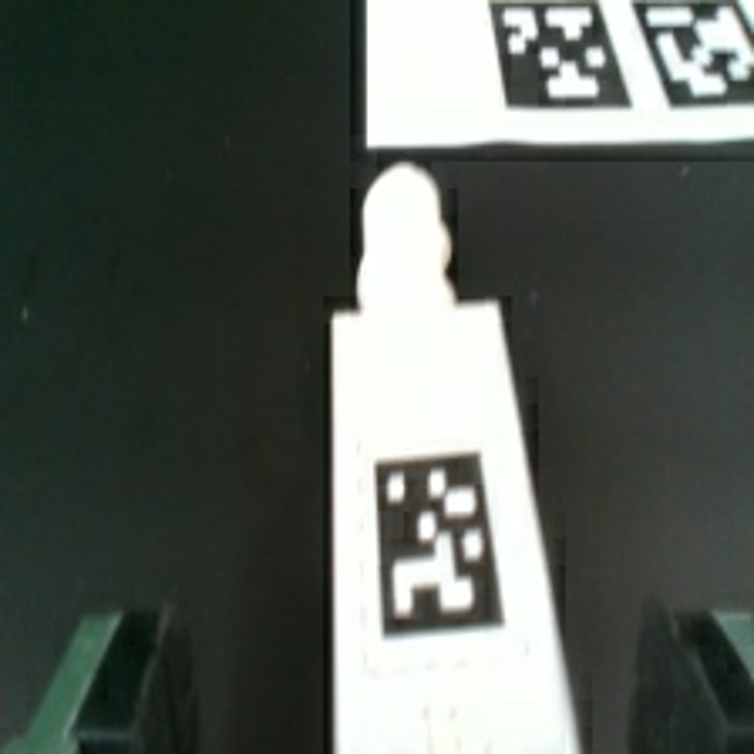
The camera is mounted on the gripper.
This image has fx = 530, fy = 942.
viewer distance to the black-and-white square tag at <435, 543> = 9.0 cm
